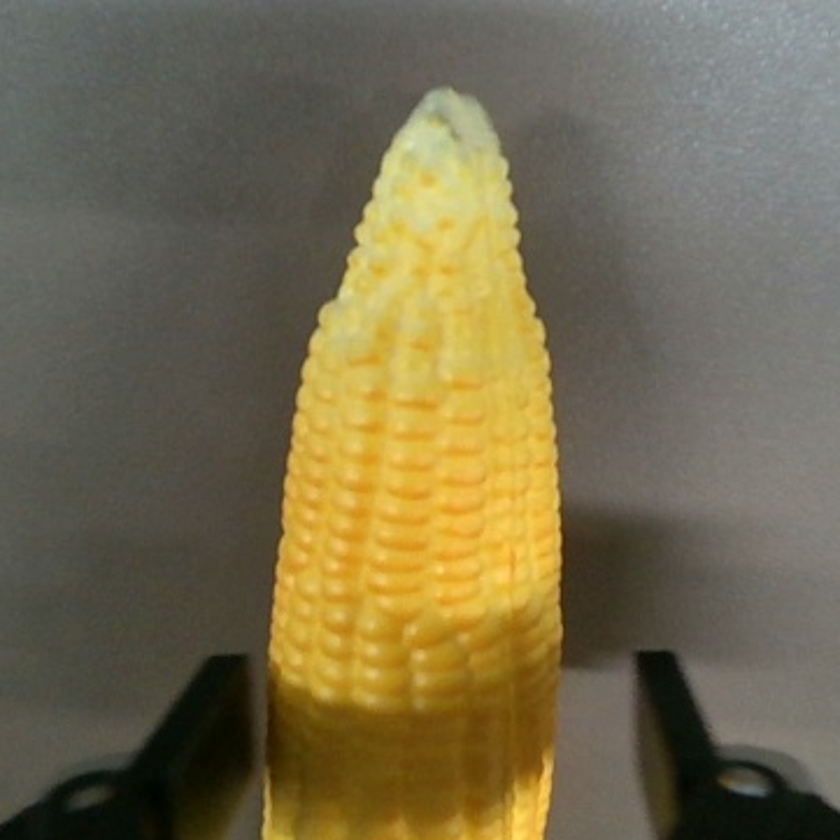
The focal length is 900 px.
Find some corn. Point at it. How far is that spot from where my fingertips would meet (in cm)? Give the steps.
Where the fingertips would meet: at (444, 682), depth ≈ 16.4 cm
Corn: at (417, 571), depth ≈ 12.0 cm
Ahead = object depth - fingertip depth = 12.0 - 16.4 = -4.4 cm
Right of the fingertips ≈ -0.1 cm
Down from the fingertips ≈ -3.1 cm
Distance = sqrt(ahead^2 + right^2 + down^2) = sqrt((-4.4)^2 + (-0.1)^2 + (-3.1)^2) = 5.4 cm
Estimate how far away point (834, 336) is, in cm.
15.3
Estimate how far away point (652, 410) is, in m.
0.157
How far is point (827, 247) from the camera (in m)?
0.148
